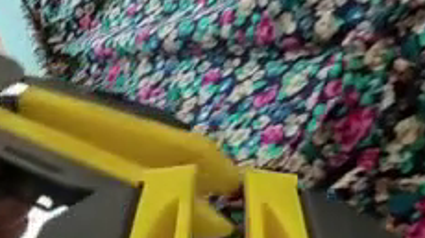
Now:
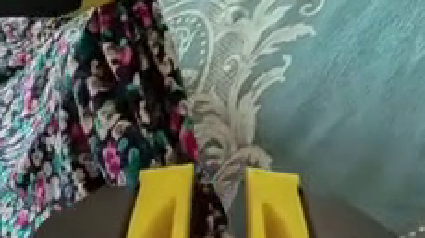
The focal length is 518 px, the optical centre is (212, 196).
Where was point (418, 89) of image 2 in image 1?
out of view
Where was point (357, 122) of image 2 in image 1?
out of view
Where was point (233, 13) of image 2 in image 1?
out of view
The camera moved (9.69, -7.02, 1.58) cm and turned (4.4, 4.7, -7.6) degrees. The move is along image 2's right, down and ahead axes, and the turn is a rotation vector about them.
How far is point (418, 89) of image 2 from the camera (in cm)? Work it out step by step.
Match in image 1: out of view, so can't triangulate
Depth ≈ 21.0 cm
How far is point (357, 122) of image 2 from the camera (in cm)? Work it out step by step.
Match in image 1: out of view, so can't triangulate
Depth ≈ 22.1 cm
